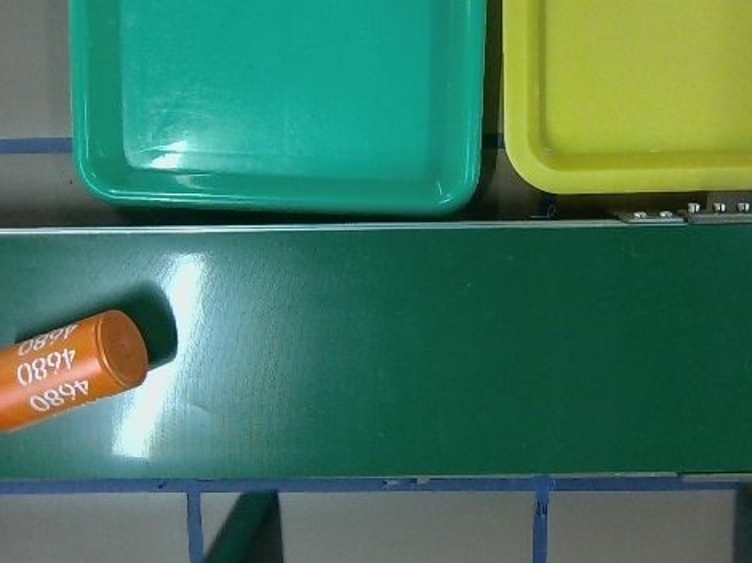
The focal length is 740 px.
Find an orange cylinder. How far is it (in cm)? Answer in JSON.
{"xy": [84, 362], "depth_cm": 40.6}
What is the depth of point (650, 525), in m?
0.524
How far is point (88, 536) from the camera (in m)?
0.529
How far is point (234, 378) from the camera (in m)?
0.438
